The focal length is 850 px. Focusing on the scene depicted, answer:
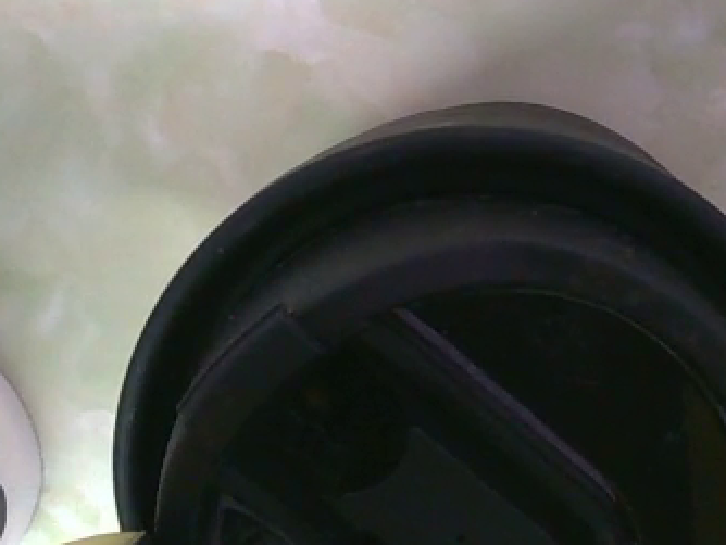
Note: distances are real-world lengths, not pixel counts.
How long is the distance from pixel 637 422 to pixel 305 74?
9.6 centimetres

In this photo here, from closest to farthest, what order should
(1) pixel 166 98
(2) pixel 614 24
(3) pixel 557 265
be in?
1. (3) pixel 557 265
2. (2) pixel 614 24
3. (1) pixel 166 98

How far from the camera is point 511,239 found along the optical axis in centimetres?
8.2

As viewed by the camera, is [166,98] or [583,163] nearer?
[583,163]

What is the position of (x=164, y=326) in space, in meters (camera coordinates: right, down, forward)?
(-0.023, 0.006, 0.103)

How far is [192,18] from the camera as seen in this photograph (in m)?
0.16

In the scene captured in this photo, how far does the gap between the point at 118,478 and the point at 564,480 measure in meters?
0.06

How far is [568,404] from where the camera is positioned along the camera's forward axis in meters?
0.09

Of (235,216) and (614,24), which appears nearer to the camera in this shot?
(235,216)

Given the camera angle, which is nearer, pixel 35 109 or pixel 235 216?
pixel 235 216

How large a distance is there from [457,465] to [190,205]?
97mm

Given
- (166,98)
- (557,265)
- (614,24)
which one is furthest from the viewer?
(166,98)

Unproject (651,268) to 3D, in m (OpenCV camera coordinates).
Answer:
(0.029, 0.000, 0.084)

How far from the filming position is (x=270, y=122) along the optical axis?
0.16 meters

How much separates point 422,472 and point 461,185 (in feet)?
0.10

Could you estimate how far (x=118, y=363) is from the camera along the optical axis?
18.1cm

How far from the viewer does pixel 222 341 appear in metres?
0.09

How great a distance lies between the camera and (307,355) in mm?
86

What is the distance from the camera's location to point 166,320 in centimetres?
10.3

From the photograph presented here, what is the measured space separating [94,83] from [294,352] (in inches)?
4.08

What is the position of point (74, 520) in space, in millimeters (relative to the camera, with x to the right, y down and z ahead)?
(-61, 53, 192)

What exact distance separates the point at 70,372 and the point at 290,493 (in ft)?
0.35

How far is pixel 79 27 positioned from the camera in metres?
0.17
